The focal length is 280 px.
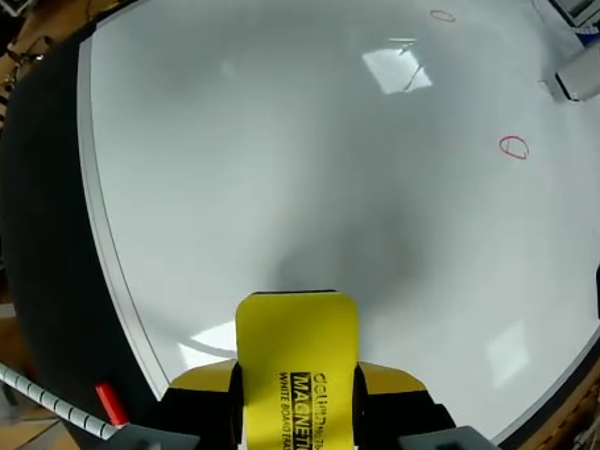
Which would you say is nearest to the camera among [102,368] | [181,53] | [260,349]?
[260,349]

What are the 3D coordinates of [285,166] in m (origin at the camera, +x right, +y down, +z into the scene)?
(-0.009, -0.038, 0.180)

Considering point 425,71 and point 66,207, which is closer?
point 66,207

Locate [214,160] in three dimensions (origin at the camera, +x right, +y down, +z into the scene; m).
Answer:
(-0.057, -0.044, 0.178)

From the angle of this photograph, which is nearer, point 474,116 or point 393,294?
point 393,294

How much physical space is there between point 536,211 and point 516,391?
0.168m

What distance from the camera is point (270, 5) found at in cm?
20.1

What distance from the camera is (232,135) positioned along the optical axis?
181 millimetres

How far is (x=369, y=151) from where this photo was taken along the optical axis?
18.4 centimetres

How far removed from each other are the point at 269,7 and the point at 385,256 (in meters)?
0.242

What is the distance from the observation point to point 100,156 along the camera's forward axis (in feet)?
0.577

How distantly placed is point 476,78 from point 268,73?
19.5cm

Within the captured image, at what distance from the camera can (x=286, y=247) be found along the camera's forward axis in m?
0.173

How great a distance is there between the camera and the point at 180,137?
0.590 ft

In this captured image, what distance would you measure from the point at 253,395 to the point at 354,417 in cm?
3.9

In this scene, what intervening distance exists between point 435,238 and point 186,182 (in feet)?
0.574

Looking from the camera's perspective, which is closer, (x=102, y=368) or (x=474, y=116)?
(x=102, y=368)

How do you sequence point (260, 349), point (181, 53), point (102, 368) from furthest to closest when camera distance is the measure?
1. point (181, 53)
2. point (102, 368)
3. point (260, 349)

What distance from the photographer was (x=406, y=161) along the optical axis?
7.26 inches

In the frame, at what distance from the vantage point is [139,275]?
0.166 metres

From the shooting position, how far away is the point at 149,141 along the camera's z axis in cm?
17.9

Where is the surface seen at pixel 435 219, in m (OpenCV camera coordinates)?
(0.096, -0.005, 0.180)

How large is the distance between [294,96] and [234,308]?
151mm
